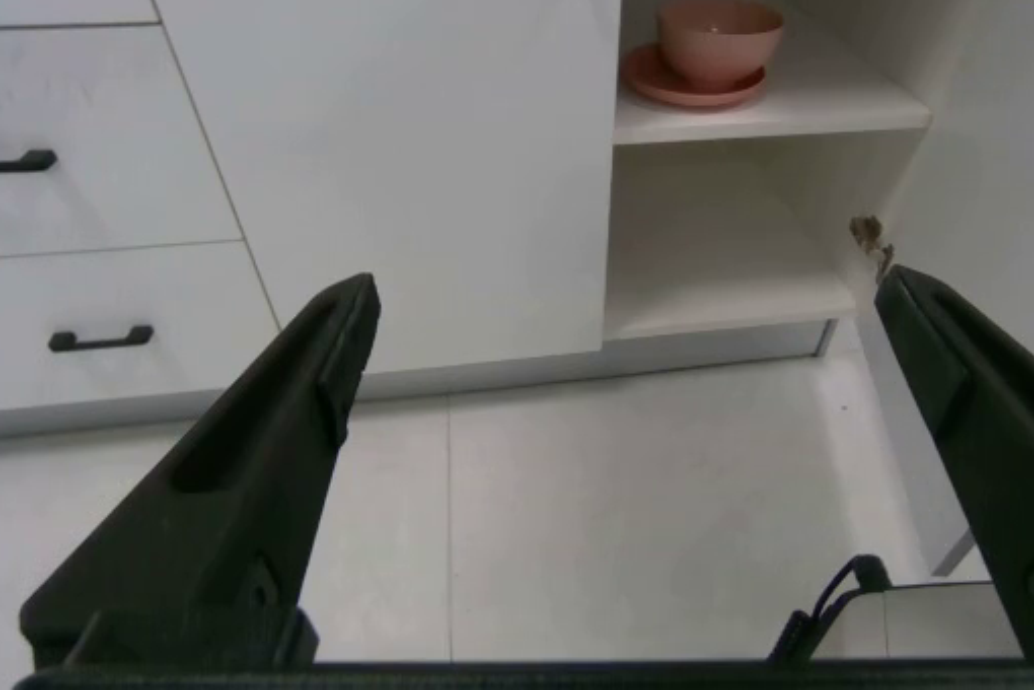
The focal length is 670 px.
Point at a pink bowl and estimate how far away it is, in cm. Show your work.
Position in the image: (716, 49)
Edges: (659, 43), (777, 43)
Span in the image = 777 − 659 = 118 px
True span ≈ 12.7 cm
Depth = focal length × true span / span in the image = 670 × 12.7 / 118 = 72.1 cm
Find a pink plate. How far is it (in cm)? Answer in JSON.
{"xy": [653, 80], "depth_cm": 74.5}
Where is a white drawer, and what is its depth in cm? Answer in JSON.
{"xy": [179, 291], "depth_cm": 70.3}
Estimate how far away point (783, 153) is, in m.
1.037
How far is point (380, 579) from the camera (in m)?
0.736
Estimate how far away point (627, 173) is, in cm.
108.7
